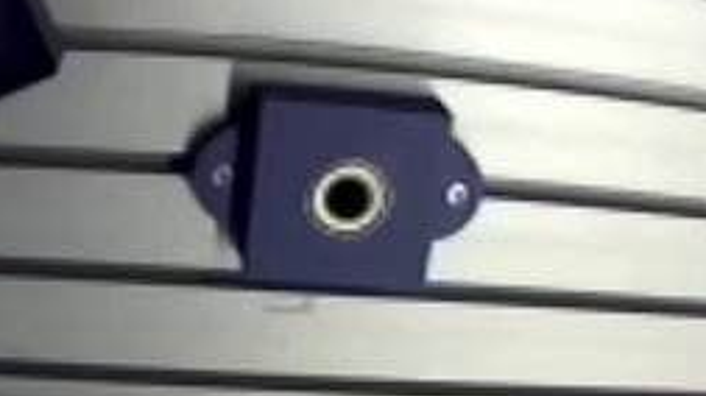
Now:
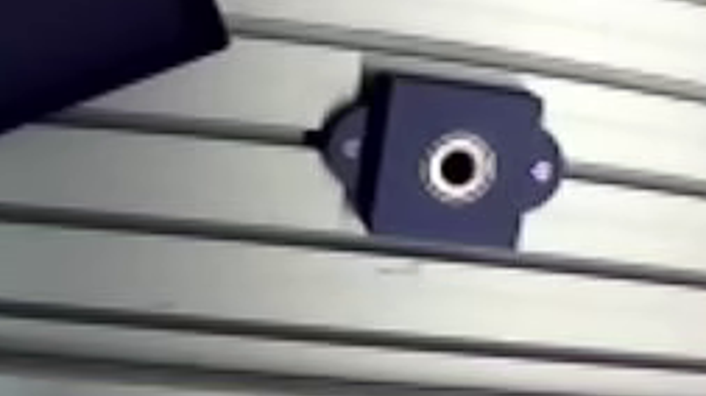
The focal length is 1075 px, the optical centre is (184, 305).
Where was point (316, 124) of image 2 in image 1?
[180, 147]
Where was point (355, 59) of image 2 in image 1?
[224, 70]
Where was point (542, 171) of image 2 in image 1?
[456, 194]
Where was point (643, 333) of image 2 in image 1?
[584, 365]
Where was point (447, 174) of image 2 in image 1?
[336, 206]
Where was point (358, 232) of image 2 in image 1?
[235, 269]
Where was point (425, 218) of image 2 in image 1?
[312, 256]
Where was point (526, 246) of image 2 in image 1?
[438, 276]
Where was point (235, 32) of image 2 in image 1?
[75, 46]
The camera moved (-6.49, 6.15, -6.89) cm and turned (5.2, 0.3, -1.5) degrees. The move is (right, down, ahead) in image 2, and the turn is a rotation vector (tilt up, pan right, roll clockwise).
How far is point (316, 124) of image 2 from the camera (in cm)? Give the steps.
Same point in image 1: (180, 147)
Lens distortion: small
With the camera's turn undone = (180, 147) rotated by (-5.2, -0.3, 1.5) degrees = (177, 245)
Parallax in x = 177 - 316 = -139 px
Pixels from centre = 177 - 184 = -7 px
Depth = (focal length · move right - pixels from centre · move ahead) / parallax = (1075 · (-6.49) - (-7) · (-6.89)) / (-139) = (-6976.75 - 48.23) / (-139) = -7024.98 / (-139) = 50.5 cm
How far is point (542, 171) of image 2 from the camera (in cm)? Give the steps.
Same point in image 1: (456, 194)
Lens distortion: too large to triangulate
Depth ≈ 49.9 cm
